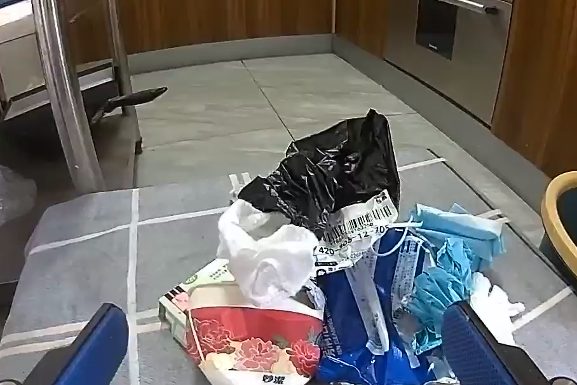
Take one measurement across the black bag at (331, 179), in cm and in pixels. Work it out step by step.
Actual span ≈ 10.5 cm
Endpoints: (259, 209), (393, 154)
Apparent span = √((393 − 259)² + (209 − 154)²) = 145 px
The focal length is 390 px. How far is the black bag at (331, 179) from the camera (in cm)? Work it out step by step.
Distance from the camera = focal length × actual span ÷ apparent span = 390 × 10.5 ÷ 145 = 28.2 cm
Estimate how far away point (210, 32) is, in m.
1.564
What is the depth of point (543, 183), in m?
0.731
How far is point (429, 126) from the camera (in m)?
1.123
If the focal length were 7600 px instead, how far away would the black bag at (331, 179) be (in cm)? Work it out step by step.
Distance from the camera = focal length × actual span ÷ apparent span = 7600 × 10.5 ÷ 145 = 550.3 cm
